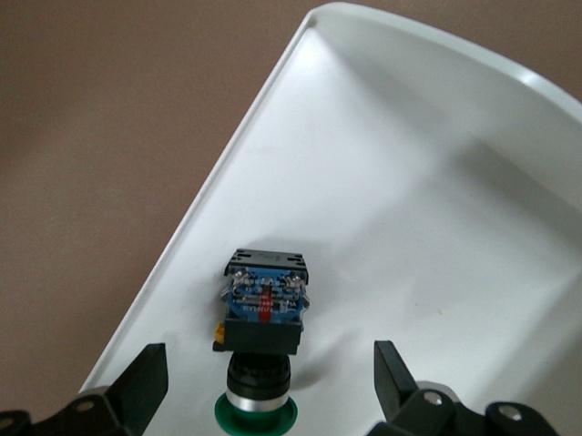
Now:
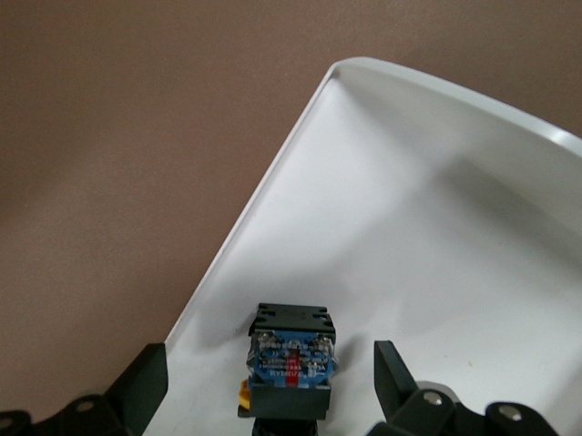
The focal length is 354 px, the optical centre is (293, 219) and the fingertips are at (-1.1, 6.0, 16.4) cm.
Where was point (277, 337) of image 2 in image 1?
[250, 274]
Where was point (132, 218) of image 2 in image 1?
[118, 176]
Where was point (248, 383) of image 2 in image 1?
[223, 320]
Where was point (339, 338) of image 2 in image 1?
[311, 280]
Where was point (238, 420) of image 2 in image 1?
[213, 353]
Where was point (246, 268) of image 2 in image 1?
[224, 215]
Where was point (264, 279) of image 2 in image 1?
[242, 226]
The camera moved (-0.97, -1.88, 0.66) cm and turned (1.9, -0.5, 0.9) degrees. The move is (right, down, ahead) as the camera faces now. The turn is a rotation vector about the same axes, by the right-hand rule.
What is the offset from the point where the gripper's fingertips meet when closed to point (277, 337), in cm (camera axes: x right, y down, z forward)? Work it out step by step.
Match in image 1: (250, 274)
Lens distortion: small
Without the rotation = (250, 274) rotated by (-1.9, 0.5, -0.9) degrees = (254, 287)
Shift in y = 287 - 337 = -50 px
Pixels from centre = 287 - 219 = 68 px
Depth = (focal length · move down - pixels from centre · move ahead) / shift = (354 · (-1.88) - 68 · 0.66) / (-50) = (-665.52 - 44.88) / (-50) = -710.4 / (-50) = 14.2 cm
Right of the camera = (x - centre x) · depth / focal length = (277 - 293) · 14.2 / 354 = -0.6 cm
Down from the camera = (y - centre y) · depth / focal length = (337 - 219) · 14.2 / 354 = 4.7 cm
From the fingertips = (right, down, depth) - fingertips = (-0.6, 4.7, 14.2) - (-1.1, 6.0, 16.4) = (0.5, -1.3, -2.2) cm
Between the fingers? maybe
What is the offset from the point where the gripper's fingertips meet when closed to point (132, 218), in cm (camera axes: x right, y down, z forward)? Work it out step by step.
Match in image 1: (118, 176)
Lens distortion: small
Without the rotation = (118, 176) rotated by (-1.9, 0.5, -0.9) degrees = (122, 191)
Shift in y = 191 - 218 = -27 px
Pixels from centre = 191 - 219 = -28 px
Depth = (focal length · move down - pixels from centre · move ahead) / shift = (354 · (-1.88) - (-28) · 0.66) / (-27) = (-665.52 - (-18.48)) / (-27) = -647.04 / (-27) = 24.0 cm
Right of the camera = (x - centre x) · depth / focal length = (132 - 293) · 24.0 / 354 = -10.9 cm
Down from the camera = (y - centre y) · depth / focal length = (218 - 219) · 24.0 / 354 = -0.1 cm
From the fingertips = (right, down, depth) - fingertips = (-10.9, -0.1, 24.0) - (-1.1, 6.0, 16.4) = (-9.8, -6.1, 7.6) cm
Between the fingers? no
